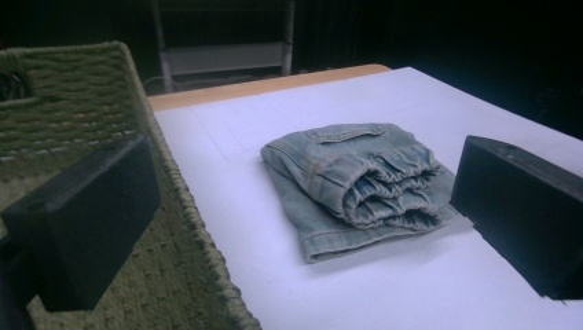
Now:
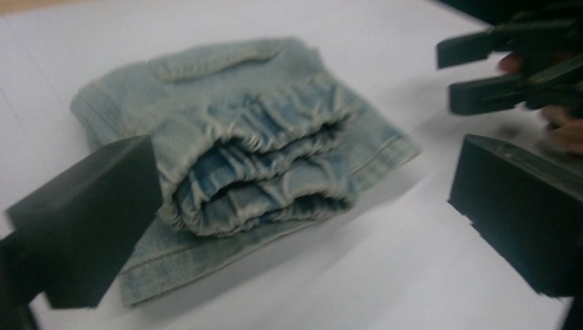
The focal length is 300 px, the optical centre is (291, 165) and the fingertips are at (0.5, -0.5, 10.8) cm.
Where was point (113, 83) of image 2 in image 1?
[292, 140]
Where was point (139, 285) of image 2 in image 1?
[317, 245]
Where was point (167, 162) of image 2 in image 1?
[342, 178]
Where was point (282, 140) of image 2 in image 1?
[399, 177]
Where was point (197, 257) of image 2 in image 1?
[347, 237]
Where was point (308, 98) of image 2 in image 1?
[412, 156]
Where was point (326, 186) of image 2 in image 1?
[426, 204]
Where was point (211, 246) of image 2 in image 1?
[353, 234]
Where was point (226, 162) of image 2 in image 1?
[370, 183]
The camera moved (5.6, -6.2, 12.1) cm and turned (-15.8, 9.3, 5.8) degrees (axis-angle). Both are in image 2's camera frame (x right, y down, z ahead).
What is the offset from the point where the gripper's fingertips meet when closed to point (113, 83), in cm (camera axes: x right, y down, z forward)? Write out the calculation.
Match in image 1: (292, 140)
Lens distortion: small
Without the rotation = (292, 140) rotated by (15.8, -9.3, -5.8) degrees = (234, 54)
Parallax in x = 234 - 113 = 121 px
Pixels from centre = 234 - 291 = -57 px
Depth = (focal length × move right - pixels from centre × move ahead) / parallax = (300 × 5.6 - (-57) × 12.1) / 121 = (1680 - (-689.7)) / 121 = 2369.7 / 121 = 19.6 cm
Right of the camera ≈ -11.8 cm
Down from the camera ≈ -5.4 cm
From the fingertips = (right, down, depth) - fingertips = (-11.8, -5.4, 19.6) - (0.5, -0.5, 10.8) = (-12.3, -4.9, 8.8) cm
Between the fingers? no
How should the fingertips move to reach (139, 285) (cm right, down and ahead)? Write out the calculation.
Match in image 1: (317, 245)
Lens distortion: small
Without the rotation = (317, 245) rotated by (15.8, -9.3, -5.8) degrees = (271, 160)
Parallax in x = 271 - 139 = 132 px
Pixels from centre = 271 - 291 = -20 px
Depth = (focal length × move right - pixels from centre × move ahead) / parallax = (300 × 5.6 - (-20) × 12.1) / 132 = (1680 - (-242)) / 132 = 1922 / 132 = 14.6 cm
Right of the camera = (x - centre x) × depth / focal length = (139 - 291) × 14.6 / 300 = -7.4 cm
Down from the camera = (y - centre y) × depth / focal length = (285 - 165) × 14.6 / 300 = 5.8 cm
From the fingertips = (right, down, depth) - fingertips = (-7.4, 5.8, 14.6) - (0.5, -0.5, 10.8) = (-7.9, 6.3, 3.8) cm
Between the fingers? no
